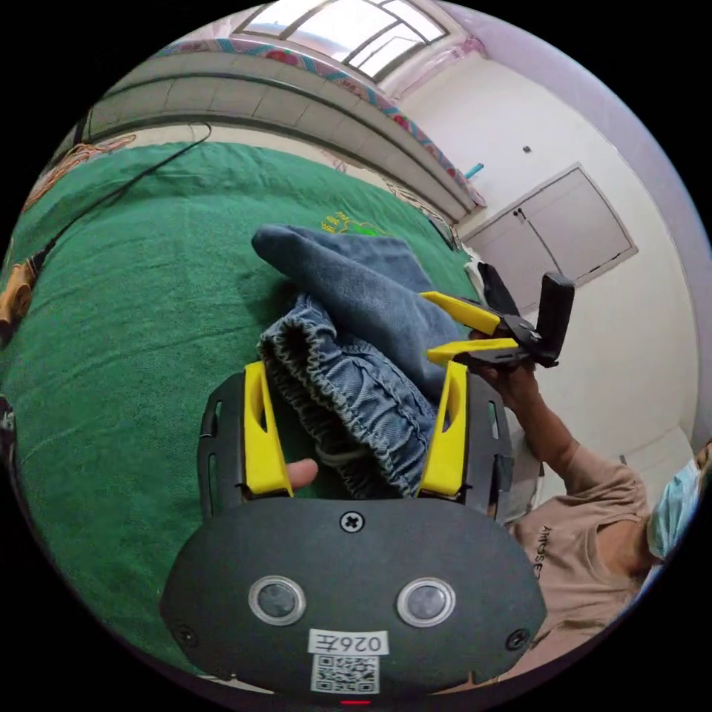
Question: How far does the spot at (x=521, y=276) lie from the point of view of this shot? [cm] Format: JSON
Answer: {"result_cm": 217.1}

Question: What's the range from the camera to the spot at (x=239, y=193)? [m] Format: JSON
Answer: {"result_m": 0.263}

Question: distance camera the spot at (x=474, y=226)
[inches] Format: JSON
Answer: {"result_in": 91.8}

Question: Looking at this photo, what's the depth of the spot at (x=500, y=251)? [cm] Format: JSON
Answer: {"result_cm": 223.3}

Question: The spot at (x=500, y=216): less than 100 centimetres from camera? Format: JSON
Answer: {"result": false}

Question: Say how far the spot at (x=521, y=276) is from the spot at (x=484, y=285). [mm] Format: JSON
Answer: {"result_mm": 2194}

